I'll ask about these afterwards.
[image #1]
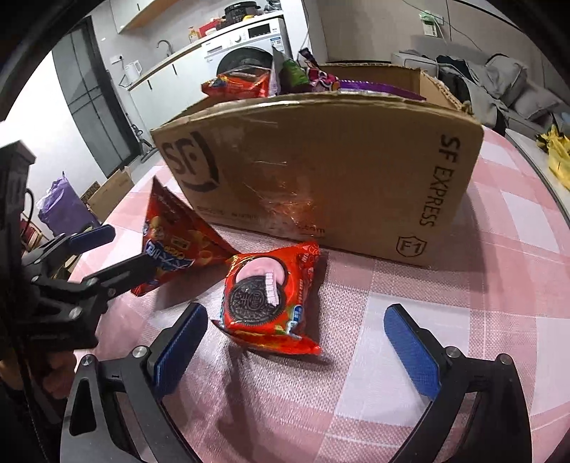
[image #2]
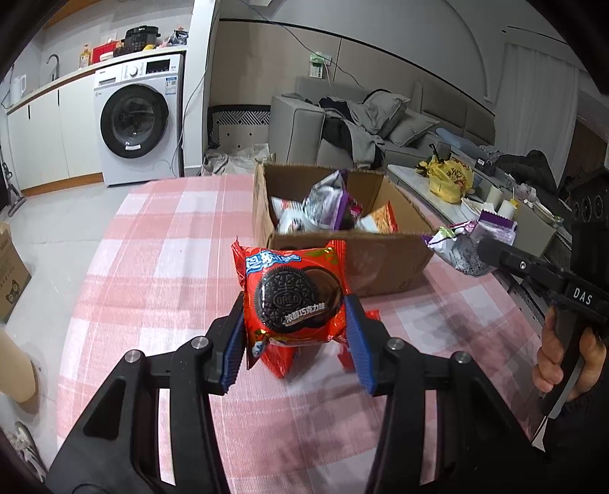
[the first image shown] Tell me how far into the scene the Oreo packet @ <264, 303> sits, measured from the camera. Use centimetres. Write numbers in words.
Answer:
twelve centimetres
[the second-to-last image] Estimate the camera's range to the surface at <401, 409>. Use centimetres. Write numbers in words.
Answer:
nine centimetres
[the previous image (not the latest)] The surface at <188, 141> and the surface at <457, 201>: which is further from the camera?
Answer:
the surface at <188, 141>
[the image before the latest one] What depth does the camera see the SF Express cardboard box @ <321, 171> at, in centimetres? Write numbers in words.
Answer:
eleven centimetres
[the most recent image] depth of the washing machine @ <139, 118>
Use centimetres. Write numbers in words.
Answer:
one hundred fifty-seven centimetres
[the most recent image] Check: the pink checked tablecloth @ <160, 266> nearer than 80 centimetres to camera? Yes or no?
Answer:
yes
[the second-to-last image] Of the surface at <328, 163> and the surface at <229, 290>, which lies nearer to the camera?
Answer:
the surface at <328, 163>
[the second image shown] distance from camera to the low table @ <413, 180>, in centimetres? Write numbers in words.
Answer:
one hundred forty-five centimetres
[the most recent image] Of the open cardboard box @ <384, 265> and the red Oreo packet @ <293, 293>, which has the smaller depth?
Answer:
the red Oreo packet
